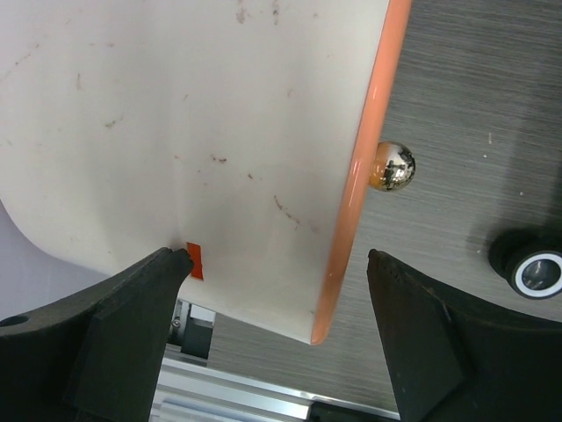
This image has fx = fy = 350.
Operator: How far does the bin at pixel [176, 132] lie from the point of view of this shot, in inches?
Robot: 5.1
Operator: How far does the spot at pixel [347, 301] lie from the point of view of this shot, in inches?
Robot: 15.5
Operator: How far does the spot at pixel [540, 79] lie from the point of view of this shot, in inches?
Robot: 13.0
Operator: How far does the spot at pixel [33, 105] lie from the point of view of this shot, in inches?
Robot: 5.4
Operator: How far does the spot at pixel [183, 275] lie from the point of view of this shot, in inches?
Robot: 5.8
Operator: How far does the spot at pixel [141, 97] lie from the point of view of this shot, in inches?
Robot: 5.0
